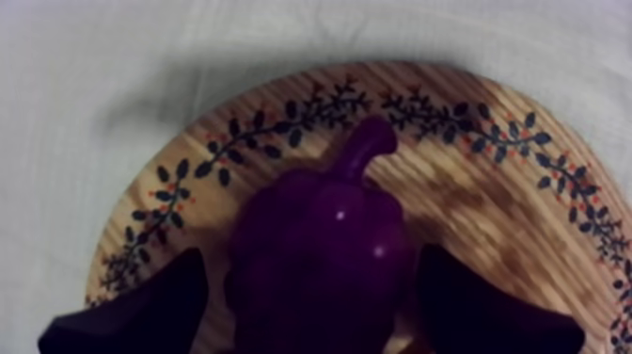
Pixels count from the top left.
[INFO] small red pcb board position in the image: not in view
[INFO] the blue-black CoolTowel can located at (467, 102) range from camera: blue-black CoolTowel can not visible
